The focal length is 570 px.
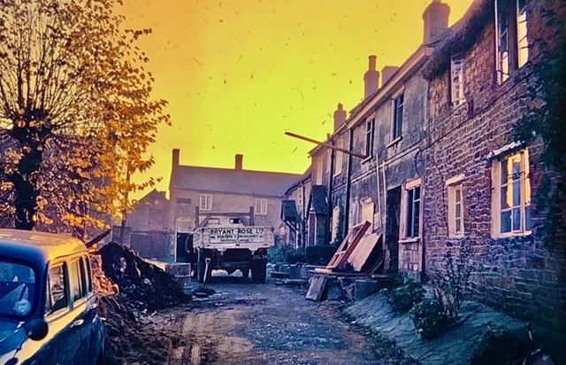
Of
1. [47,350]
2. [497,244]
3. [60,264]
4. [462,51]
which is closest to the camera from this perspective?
[47,350]

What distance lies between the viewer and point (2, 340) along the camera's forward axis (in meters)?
3.23

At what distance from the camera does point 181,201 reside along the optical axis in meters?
53.5

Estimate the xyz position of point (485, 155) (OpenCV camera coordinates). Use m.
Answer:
(3.42, -0.46, 9.60)

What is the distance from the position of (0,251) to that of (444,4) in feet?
51.6

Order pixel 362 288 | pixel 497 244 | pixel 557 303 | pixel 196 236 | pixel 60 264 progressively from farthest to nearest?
pixel 196 236
pixel 362 288
pixel 497 244
pixel 557 303
pixel 60 264

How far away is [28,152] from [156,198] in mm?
54502

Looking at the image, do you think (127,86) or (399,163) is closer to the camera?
(127,86)

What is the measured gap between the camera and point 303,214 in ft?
108

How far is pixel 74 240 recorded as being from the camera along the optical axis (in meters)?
5.59

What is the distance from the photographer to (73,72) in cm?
908

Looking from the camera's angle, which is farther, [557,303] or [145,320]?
[145,320]

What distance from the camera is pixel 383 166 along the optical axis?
1736 centimetres

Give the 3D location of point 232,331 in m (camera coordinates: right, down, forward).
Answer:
(-0.90, 2.64, 10.08)

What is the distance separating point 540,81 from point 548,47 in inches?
21.2

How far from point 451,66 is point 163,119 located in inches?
237

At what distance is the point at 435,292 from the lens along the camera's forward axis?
9891 millimetres

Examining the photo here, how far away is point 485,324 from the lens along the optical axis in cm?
743

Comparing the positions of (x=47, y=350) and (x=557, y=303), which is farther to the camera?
(x=557, y=303)

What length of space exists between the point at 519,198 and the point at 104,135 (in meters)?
6.57

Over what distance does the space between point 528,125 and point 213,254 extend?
14.9 meters

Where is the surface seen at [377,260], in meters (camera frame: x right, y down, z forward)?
(2.64, 2.20, 15.98)

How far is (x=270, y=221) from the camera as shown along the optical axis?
55344 millimetres
